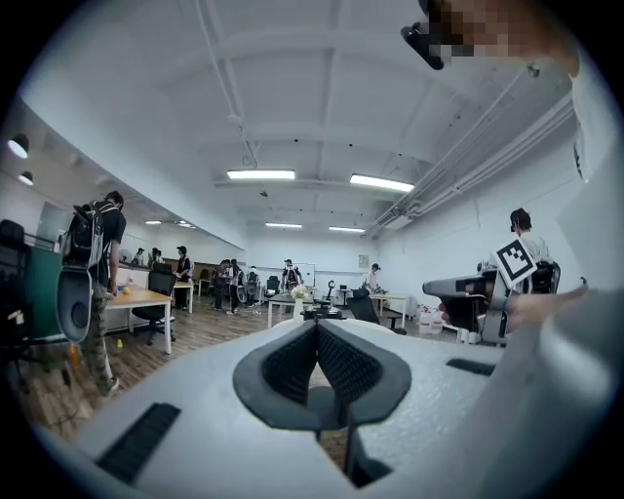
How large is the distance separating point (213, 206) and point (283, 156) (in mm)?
2397

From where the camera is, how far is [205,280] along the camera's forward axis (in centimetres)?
530.1

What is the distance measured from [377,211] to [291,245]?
137.59 inches

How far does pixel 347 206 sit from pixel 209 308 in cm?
540.5

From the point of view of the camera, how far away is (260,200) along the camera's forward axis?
4.577m

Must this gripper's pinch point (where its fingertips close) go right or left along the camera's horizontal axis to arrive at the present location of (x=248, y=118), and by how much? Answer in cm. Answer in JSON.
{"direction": "left", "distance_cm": 118.3}

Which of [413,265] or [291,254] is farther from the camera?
[291,254]

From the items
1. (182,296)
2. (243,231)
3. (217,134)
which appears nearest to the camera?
(217,134)

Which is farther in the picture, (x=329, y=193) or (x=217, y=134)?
(x=329, y=193)

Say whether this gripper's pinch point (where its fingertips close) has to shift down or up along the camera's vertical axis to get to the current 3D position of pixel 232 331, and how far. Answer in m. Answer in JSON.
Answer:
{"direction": "down", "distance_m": 1.597}

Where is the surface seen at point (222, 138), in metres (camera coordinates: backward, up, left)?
(-2.285, 2.201, 1.817)

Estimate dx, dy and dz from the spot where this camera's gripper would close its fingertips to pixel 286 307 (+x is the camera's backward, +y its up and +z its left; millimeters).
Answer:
(-4249, -1808, 847)

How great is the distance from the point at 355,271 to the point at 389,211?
9.140ft

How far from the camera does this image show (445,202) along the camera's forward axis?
2770 millimetres

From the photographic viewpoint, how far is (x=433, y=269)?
3072 mm

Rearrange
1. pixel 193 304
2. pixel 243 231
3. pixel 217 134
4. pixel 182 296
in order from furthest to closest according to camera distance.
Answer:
pixel 243 231
pixel 193 304
pixel 182 296
pixel 217 134

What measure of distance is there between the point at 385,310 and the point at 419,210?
12.361 ft

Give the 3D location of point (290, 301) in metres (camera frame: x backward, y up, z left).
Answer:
(-2.491, -0.950, 0.406)

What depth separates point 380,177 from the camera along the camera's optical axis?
2292 millimetres

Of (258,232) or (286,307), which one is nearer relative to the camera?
(286,307)

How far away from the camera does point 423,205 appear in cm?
294.3

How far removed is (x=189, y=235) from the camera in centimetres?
550.9

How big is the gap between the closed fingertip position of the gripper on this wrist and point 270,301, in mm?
2626

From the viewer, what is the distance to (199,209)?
3.017m

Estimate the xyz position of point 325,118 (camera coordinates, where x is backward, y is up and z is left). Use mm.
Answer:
(-2075, 2265, -210)

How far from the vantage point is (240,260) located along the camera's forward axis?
18.052 ft

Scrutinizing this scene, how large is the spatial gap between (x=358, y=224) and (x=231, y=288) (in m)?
4.748
